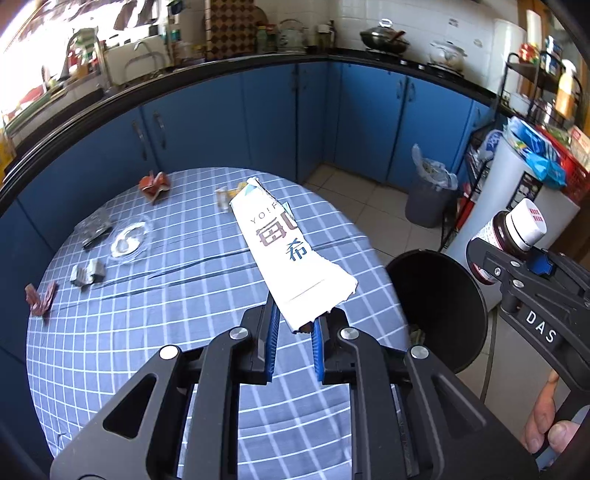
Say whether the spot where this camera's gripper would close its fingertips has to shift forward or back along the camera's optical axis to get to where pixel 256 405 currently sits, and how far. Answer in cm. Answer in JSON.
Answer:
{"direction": "forward", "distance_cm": 2.7}

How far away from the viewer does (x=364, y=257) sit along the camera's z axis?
0.263 meters

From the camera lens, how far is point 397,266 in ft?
1.161

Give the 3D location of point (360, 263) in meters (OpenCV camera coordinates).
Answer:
(0.077, 0.030, 0.258)

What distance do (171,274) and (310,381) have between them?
0.648 feet

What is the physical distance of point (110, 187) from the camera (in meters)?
0.411

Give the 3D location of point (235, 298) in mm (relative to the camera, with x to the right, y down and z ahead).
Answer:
(-62, 64, 230)

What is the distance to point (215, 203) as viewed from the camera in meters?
0.333

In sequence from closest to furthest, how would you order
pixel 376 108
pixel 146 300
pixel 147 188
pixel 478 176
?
pixel 146 300 → pixel 147 188 → pixel 478 176 → pixel 376 108

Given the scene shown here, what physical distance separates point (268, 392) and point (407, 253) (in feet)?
0.989

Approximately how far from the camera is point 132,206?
335 mm

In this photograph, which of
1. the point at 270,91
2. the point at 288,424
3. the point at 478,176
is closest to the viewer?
the point at 288,424

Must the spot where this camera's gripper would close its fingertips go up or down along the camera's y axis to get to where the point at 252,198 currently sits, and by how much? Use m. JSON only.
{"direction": "up", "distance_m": 0.055}

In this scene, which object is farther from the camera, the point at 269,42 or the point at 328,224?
the point at 269,42

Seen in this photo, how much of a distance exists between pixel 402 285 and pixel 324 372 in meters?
0.410

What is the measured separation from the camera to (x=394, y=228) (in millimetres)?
1144

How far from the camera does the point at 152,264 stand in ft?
0.836

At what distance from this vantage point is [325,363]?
0.064 meters

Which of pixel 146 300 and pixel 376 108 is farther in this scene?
pixel 376 108

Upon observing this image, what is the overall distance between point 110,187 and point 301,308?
1.877 ft

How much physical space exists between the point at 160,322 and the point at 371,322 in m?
0.223

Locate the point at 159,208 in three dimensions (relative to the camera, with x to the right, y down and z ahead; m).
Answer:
(-0.223, -0.049, 0.328)

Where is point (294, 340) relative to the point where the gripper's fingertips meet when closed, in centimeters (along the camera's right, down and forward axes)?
(0.1, 6.2, 7.0)

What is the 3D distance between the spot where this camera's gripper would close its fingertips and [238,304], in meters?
0.116

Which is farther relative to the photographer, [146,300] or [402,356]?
[146,300]

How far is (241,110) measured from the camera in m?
0.694

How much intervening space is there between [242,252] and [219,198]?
0.079 m
